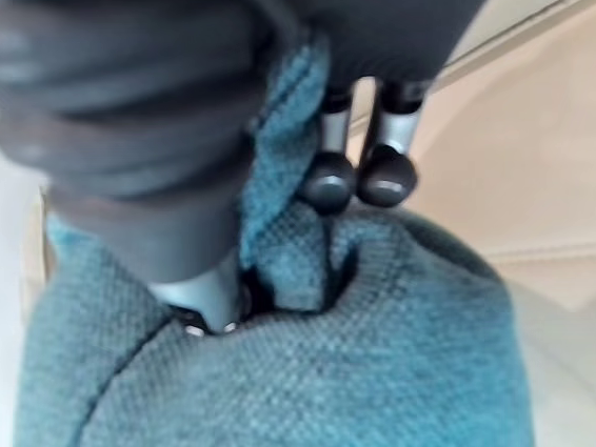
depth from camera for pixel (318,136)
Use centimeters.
9.6 cm
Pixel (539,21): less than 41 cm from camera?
yes
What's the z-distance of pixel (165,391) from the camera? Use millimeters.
67 mm
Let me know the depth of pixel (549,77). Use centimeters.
23.4 cm
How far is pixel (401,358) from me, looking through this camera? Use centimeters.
6.9 cm
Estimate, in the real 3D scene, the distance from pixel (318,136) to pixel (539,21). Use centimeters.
24.4 cm
